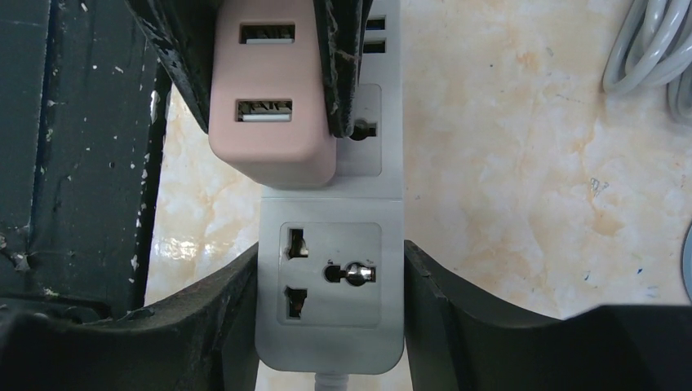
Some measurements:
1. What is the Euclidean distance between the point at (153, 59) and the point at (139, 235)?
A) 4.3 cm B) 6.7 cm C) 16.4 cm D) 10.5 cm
D
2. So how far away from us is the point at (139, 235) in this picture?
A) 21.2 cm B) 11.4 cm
A
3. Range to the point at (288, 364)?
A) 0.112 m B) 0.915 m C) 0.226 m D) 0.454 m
A
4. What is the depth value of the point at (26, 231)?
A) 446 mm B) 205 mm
B
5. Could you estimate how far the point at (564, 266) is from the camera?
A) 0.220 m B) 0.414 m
A
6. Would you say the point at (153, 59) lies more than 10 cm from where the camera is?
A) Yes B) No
A
